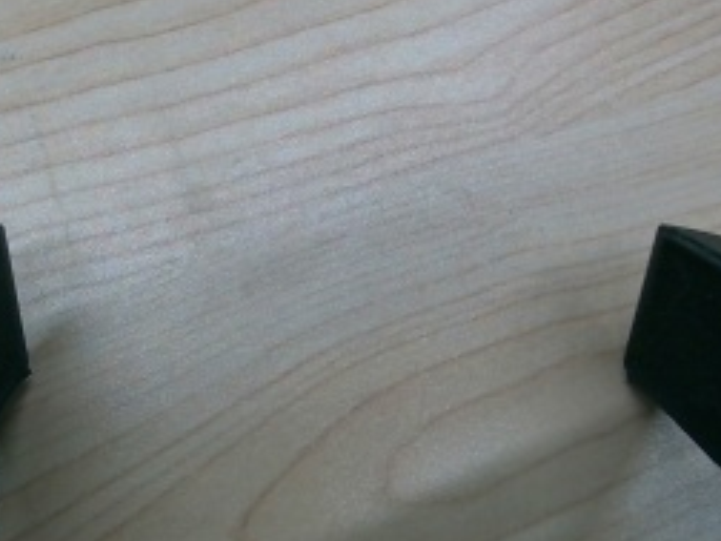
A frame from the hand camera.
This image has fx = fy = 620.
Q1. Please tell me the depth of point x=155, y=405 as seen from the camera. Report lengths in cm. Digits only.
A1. 9.2

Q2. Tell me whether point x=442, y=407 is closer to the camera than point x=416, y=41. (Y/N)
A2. Y

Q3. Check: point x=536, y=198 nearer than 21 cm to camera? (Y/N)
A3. Y

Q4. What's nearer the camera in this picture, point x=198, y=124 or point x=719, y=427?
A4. point x=719, y=427

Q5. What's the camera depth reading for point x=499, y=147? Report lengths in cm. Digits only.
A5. 11.6

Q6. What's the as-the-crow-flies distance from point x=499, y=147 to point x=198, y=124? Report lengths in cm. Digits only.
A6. 5.5

